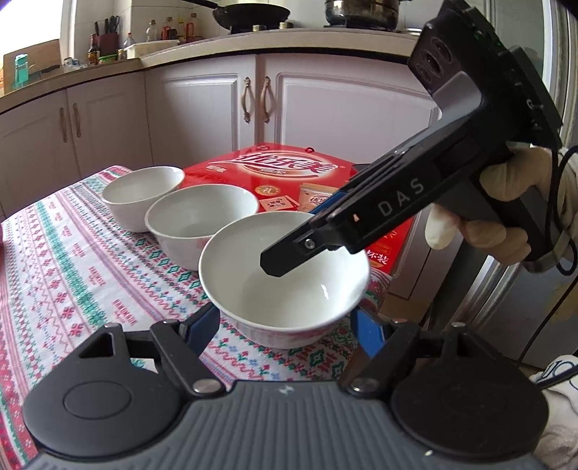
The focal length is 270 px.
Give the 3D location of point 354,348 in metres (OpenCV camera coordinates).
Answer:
(0.051, 0.080, 0.189)

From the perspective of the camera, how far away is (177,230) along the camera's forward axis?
268mm

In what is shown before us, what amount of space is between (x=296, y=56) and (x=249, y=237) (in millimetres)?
639

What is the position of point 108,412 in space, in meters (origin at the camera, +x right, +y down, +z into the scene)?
(-0.041, 0.038, 0.042)

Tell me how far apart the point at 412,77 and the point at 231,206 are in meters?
0.532

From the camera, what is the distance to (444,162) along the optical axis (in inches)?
3.58

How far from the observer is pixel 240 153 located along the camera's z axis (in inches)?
22.71

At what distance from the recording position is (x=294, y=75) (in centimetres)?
63.3

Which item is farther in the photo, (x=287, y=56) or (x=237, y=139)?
(x=237, y=139)

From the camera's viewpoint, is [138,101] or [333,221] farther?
[138,101]

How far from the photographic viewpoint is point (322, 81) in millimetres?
605

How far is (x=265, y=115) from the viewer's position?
74.5 centimetres

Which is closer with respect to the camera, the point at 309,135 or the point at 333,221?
the point at 333,221

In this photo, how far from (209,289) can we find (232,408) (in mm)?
105

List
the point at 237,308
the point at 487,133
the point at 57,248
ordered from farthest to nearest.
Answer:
the point at 57,248 → the point at 237,308 → the point at 487,133

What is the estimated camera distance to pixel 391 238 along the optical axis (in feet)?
1.122

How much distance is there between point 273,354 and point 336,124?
24.75 inches

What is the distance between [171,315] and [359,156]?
0.616m

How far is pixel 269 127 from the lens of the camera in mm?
761

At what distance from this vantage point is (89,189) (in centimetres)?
40.7

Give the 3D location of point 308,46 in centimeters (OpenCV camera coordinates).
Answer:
(5.3, -47.9, 52.9)

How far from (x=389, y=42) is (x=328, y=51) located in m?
0.171

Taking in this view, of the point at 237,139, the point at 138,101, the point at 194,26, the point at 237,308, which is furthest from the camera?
the point at 194,26
